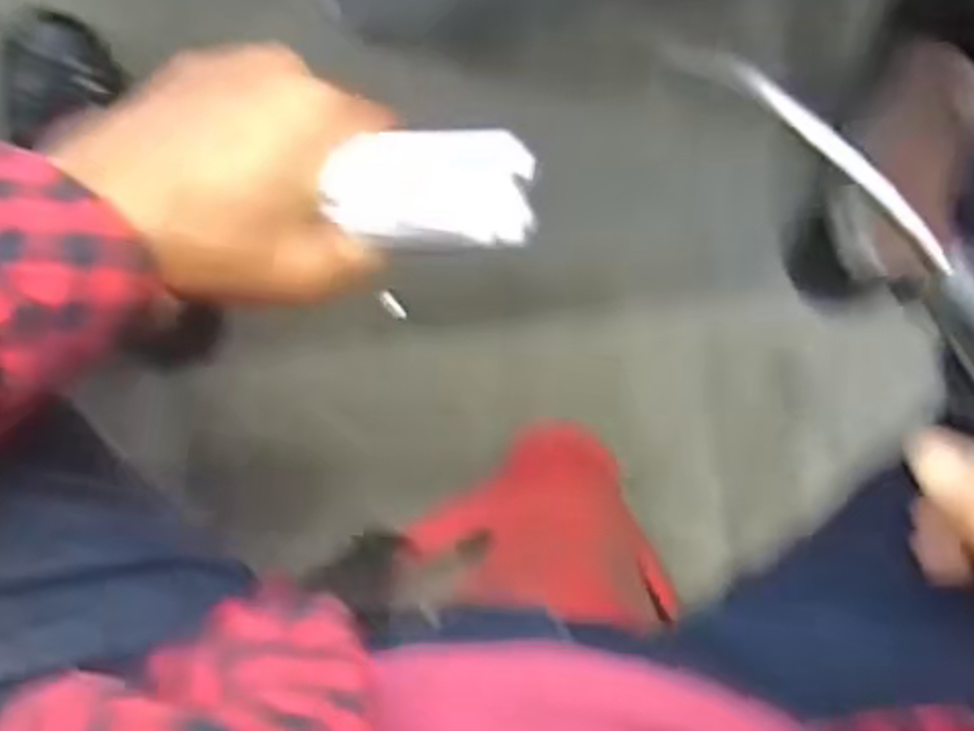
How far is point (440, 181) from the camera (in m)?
0.350
